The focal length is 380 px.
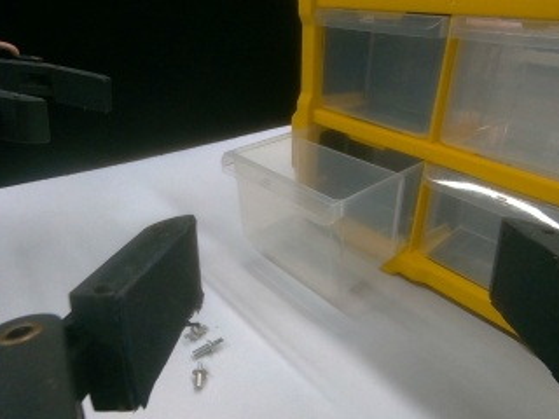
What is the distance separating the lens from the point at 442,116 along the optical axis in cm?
25.6

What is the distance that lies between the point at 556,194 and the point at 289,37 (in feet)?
2.067

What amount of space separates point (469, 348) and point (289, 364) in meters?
0.126

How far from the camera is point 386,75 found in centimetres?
28.7

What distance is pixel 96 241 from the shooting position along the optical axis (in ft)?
1.239

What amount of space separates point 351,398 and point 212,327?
4.31 inches

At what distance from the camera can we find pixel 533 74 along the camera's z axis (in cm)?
20.6

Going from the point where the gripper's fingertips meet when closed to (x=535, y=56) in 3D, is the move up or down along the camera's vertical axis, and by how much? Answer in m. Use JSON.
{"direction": "up", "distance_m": 0.094}

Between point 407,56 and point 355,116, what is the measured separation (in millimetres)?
67

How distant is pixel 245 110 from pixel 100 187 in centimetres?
32.6

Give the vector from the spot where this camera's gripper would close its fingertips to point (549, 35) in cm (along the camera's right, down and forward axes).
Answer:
(11.6, -9.4, 6.7)

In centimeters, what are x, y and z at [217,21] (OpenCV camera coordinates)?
(-10.0, -30.8, 63.0)

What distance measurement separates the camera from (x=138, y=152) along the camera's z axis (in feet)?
2.045

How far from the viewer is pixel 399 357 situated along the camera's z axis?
250 mm

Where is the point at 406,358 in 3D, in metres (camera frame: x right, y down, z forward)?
(0.085, 0.101, 0.249)

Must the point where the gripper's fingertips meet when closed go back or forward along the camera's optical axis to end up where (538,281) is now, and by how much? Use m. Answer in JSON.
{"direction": "back", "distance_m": 0.035}

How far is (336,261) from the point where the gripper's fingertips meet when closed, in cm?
14.4

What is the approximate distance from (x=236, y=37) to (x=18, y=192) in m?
0.410

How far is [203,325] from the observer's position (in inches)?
10.97

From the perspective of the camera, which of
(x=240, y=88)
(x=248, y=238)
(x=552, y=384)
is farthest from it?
(x=240, y=88)

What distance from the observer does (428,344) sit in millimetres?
258

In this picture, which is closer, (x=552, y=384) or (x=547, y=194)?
(x=547, y=194)

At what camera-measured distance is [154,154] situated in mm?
639

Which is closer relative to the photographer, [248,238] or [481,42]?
[481,42]

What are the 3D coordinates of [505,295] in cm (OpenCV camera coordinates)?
(5.5, 2.1, 8.7)

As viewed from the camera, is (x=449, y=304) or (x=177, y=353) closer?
(x=177, y=353)

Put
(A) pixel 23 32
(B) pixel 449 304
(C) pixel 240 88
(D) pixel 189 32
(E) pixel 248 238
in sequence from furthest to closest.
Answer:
(C) pixel 240 88, (D) pixel 189 32, (A) pixel 23 32, (E) pixel 248 238, (B) pixel 449 304
